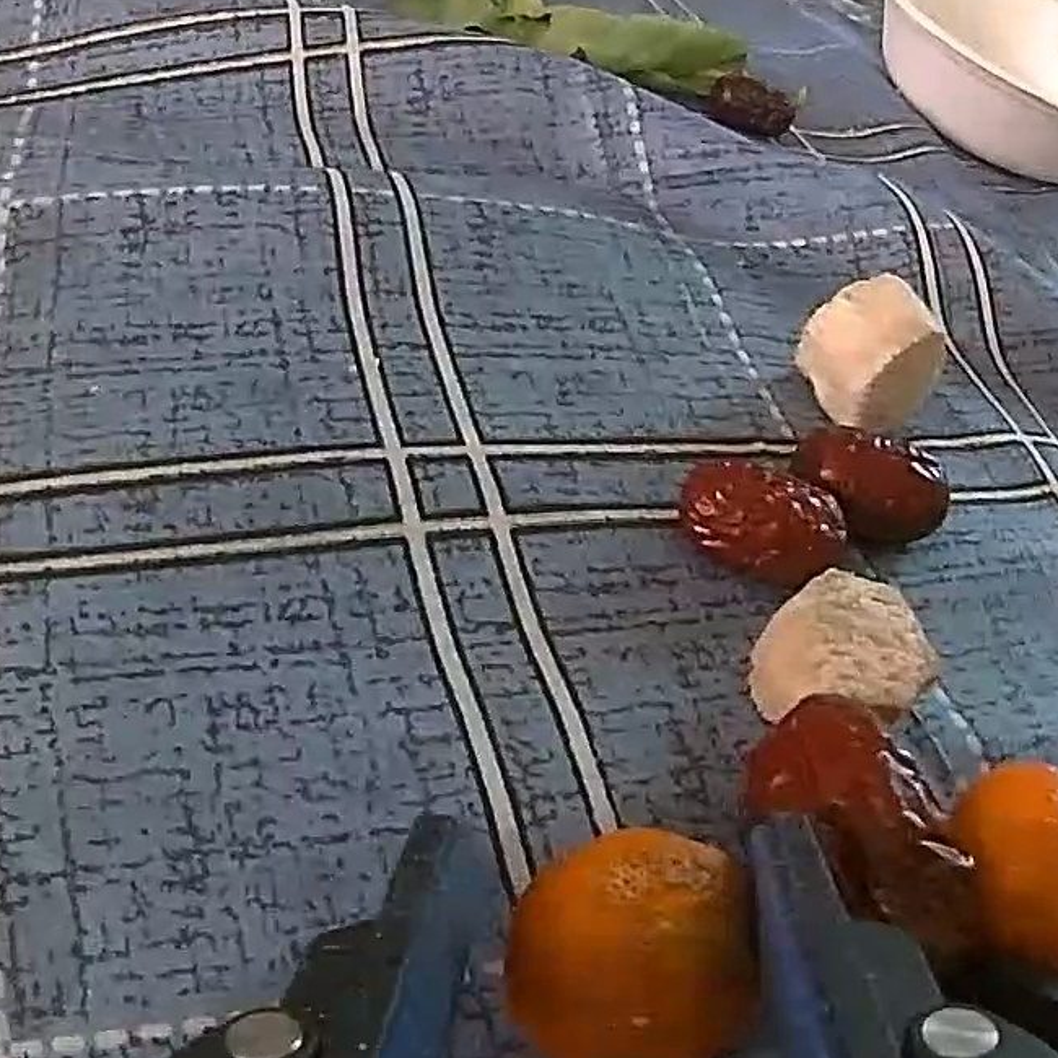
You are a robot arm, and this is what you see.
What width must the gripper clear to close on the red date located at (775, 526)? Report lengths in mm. 18 millimetres
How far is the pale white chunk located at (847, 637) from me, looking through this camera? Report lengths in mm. 153 millimetres
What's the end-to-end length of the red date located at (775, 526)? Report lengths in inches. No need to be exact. 1 inch
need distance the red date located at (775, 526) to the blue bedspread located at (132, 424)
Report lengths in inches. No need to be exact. 4 inches
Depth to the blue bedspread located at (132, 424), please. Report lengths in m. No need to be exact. 0.15 metres
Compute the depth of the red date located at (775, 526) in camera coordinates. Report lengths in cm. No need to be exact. 17 centimetres
